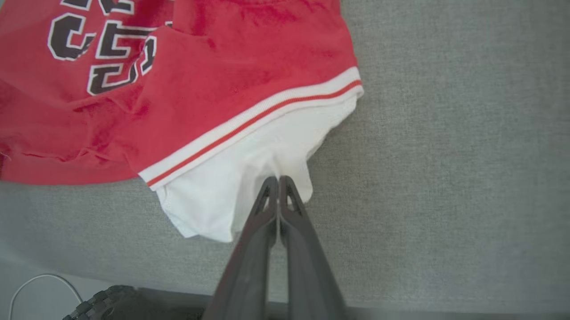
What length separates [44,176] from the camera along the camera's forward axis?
0.607 feet

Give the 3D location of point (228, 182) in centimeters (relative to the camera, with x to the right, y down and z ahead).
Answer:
(-3.9, 0.3, 14.7)

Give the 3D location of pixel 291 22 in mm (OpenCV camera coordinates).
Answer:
(4, -109, 150)

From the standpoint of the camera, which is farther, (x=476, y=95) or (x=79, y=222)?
(x=79, y=222)

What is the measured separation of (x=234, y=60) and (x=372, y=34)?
95 mm

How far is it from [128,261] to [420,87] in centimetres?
26.0

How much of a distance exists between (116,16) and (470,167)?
26.7cm

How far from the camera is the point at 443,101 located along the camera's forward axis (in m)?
0.13

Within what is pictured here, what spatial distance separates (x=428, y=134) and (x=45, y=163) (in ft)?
1.00

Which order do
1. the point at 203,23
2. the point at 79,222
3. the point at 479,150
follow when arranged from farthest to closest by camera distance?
the point at 79,222
the point at 203,23
the point at 479,150

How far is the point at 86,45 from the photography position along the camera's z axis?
17.4 centimetres

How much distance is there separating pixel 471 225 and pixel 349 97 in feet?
0.36

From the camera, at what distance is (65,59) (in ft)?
0.56

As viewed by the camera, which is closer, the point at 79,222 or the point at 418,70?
the point at 418,70

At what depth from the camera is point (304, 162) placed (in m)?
0.14

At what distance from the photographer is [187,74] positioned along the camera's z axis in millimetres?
155

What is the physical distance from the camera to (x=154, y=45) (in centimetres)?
15.7

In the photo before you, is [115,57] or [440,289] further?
[115,57]

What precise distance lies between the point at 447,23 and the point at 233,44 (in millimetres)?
143

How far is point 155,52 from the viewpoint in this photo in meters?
0.16

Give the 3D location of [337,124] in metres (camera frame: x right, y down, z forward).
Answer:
(0.034, -0.035, 0.141)

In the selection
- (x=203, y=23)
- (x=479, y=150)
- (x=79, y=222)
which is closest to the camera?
(x=479, y=150)

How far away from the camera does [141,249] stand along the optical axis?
17.8 centimetres
